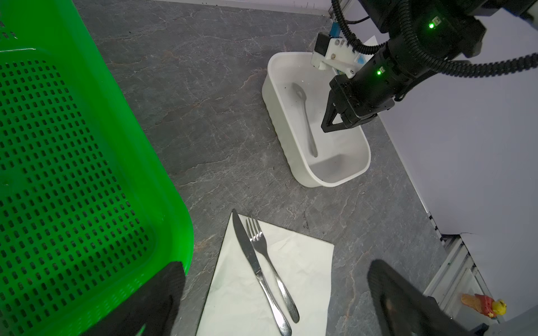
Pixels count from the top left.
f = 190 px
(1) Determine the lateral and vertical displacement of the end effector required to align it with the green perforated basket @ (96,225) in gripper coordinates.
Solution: Left 8 in / down 3 in.
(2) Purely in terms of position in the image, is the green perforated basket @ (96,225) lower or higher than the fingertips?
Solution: Higher.
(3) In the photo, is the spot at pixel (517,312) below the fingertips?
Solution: Yes.
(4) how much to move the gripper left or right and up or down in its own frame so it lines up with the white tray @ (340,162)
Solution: Right 6 in / down 4 in.
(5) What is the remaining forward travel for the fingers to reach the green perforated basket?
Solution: 4 in.
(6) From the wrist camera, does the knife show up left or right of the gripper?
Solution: Left.
